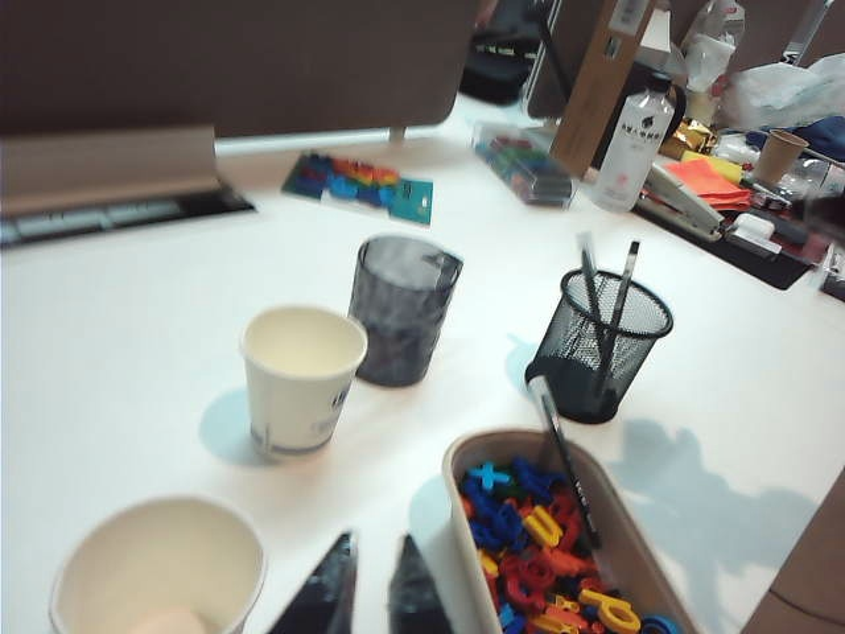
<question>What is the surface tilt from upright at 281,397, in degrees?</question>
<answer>8</answer>
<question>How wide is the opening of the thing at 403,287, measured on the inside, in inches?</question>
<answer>2.9</answer>
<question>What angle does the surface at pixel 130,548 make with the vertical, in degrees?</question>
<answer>8</answer>
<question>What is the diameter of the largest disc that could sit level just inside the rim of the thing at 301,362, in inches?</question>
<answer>2.6</answer>
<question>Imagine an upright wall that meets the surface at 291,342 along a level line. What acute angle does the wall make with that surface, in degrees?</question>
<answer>17</answer>
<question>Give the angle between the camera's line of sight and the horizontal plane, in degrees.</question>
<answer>35</answer>
